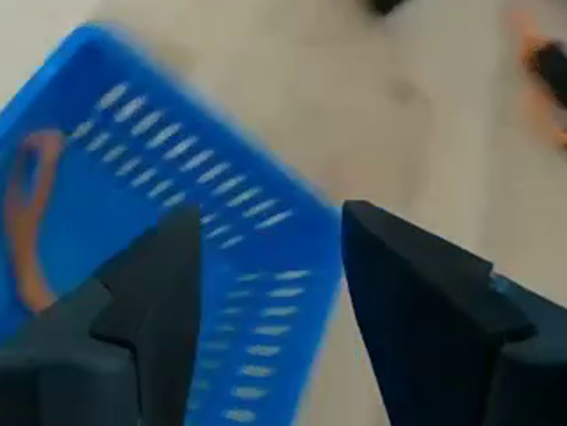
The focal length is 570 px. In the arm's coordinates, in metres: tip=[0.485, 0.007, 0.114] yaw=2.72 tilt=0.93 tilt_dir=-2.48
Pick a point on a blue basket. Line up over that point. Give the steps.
Blue basket: pixel (156, 156)
Spot straight below the gripper: (77, 308)
Gap right in the image ≈ 0.012 m
Gap up in the image ≈ 0.047 m
Image right, in the arm's axes = (cos(yaw), sin(yaw)) = (cos(2.72), sin(2.72)) = (-0.912, 0.409)
Image up, in the arm's axes = (-sin(yaw), cos(yaw)) = (-0.409, -0.912)
Move = gap right * image right + gap up * image up = 0.012 * (-0.912, 0.409) + 0.047 * (-0.409, -0.912) = (-0.030, -0.038) m
New position = tip + move = (0.485, 0.007) + (-0.030, -0.038) = (0.455, -0.031) m
Distance to move = sqrt((-0.030)^2 + (-0.038)^2) = 0.048 m
Already lined up (within 0.02 m)? 0.048 >= 0.02, so no
